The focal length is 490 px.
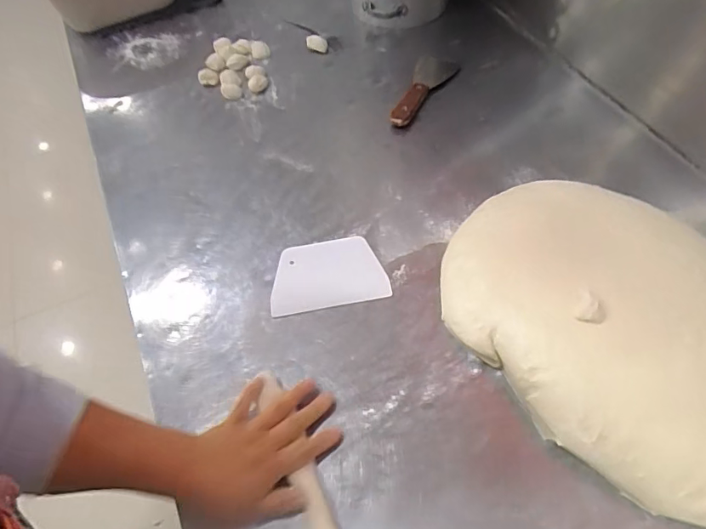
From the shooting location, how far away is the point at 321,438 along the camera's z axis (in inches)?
20.36

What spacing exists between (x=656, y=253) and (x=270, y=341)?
0.46 m

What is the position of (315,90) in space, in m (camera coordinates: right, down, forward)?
(-0.066, -0.304, 0.861)

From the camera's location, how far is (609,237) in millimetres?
563

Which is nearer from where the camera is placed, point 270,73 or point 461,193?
point 461,193

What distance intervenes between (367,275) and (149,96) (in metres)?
0.58

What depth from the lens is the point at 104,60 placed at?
971mm

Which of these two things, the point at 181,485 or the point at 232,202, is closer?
the point at 181,485

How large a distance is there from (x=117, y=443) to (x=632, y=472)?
46.7cm

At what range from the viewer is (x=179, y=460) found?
17.68 inches

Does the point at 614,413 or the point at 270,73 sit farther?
the point at 270,73

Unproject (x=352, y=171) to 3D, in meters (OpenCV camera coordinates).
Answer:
(-0.001, -0.139, 0.733)

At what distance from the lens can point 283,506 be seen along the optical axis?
1.568ft

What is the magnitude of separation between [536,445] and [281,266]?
365 mm

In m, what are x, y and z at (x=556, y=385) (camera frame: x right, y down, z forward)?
(0.204, 0.121, 0.493)

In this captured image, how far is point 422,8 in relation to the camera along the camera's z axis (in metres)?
0.90

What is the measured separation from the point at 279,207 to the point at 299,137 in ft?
0.50

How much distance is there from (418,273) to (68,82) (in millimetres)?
818

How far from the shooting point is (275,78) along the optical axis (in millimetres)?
884

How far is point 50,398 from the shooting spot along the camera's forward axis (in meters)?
0.42

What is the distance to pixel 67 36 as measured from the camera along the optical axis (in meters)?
0.99

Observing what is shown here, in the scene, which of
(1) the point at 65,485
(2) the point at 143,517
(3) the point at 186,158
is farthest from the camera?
(2) the point at 143,517

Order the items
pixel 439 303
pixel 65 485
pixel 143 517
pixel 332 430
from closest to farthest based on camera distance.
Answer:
pixel 65 485, pixel 332 430, pixel 439 303, pixel 143 517
